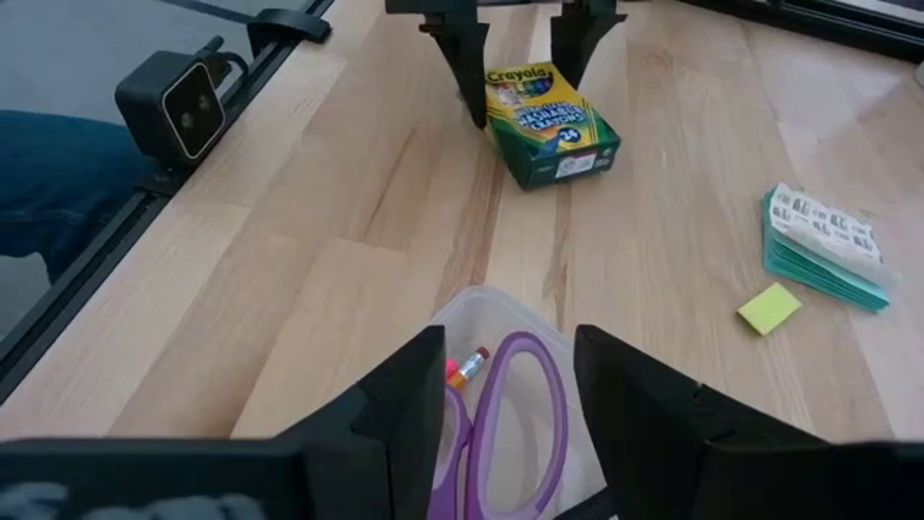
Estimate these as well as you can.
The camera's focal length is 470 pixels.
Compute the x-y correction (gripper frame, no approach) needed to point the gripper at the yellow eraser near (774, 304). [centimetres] Right 17.9 centimetres; down 6.8 centimetres.
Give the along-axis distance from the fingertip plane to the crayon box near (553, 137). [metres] Approx. 0.217 metres.
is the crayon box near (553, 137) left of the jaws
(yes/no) No.
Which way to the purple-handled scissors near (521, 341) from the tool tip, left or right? Right.
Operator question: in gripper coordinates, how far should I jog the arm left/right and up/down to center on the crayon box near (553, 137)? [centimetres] Right 4.7 centimetres; up 2.5 centimetres.
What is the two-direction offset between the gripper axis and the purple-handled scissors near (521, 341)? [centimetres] Right 1.6 centimetres; down 5.4 centimetres.
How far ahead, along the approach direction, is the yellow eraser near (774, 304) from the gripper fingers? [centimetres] Approx. 16.0 centimetres.
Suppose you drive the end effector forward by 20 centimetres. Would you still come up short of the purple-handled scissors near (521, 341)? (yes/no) No.
